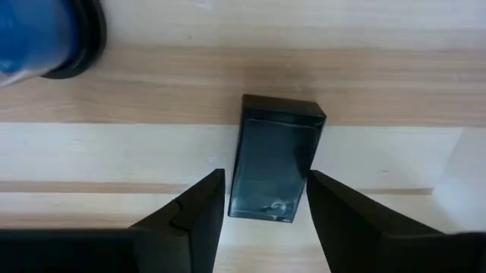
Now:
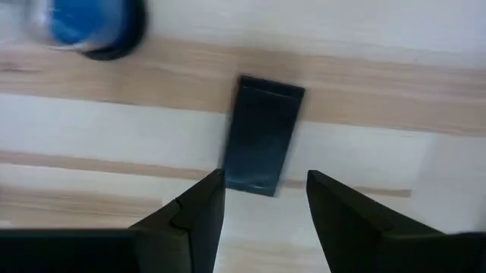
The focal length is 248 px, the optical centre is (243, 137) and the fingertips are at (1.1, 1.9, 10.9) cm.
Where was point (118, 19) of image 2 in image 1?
[64, 26]
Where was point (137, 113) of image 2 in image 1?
[116, 131]
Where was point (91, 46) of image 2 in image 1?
[37, 72]
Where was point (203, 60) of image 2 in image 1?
[184, 66]
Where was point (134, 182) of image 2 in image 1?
[127, 201]
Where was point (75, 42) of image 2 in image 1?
[12, 73]
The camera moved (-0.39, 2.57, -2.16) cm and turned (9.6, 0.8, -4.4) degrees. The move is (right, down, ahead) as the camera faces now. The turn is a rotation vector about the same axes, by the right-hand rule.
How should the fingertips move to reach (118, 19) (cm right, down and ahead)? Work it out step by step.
Same point in image 1: (64, 26)
Lens distortion: small
Corrected for the turn = (64, 26) rotated by (-9.6, -0.8, 4.4) degrees = (77, 59)
Disparity in x = 77 - 118 = -41 px
Pixels from centre = 77 - 243 = -166 px
Depth = (focal length * move right - pixels from centre * move ahead) / disparity = (248 * (-0.39) - (-166) * (-2.16)) / (-41) = (-96.72 - 358.56) / (-41) = -455.28 / (-41) = 11.1 cm
Right of the camera ≈ -5.7 cm
Down from the camera ≈ -5.4 cm
From the fingertips = (right, down, depth) - fingertips = (-5.7, -5.4, 11.1) - (1.1, 1.9, 10.9) = (-6.8, -7.3, 0.2) cm
If I closed now, would that point be between the fingertips? no
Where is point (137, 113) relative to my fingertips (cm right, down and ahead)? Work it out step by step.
Same point in image 1: (116, 131)
Lens distortion: small
Corrected for the turn = (116, 131) rotated by (-9.6, -0.8, 4.4) degrees = (110, 163)
Disparity in y = 163 - 113 = 50 px
Pixels from centre = 163 - 137 = 26 px
Depth = (focal length * move down - pixels from centre * move ahead) / disparity = (248 * 2.57 - 26 * (-2.16)) / 50 = (637.36 - (-56.16)) / 50 = 693.52 / 50 = 13.9 cm
Right of the camera = (x - centre x) * depth / focal length = (137 - 243) * 13.9 / 248 = -5.9 cm
Down from the camera = (y - centre y) * depth / focal length = (113 - 137) * 13.9 / 248 = -1.3 cm
From the fingertips = (right, down, depth) - fingertips = (-5.9, -1.3, 13.9) - (1.1, 1.9, 10.9) = (-7.0, -3.2, 3.0) cm
If I closed now, would that point be between the fingertips? no
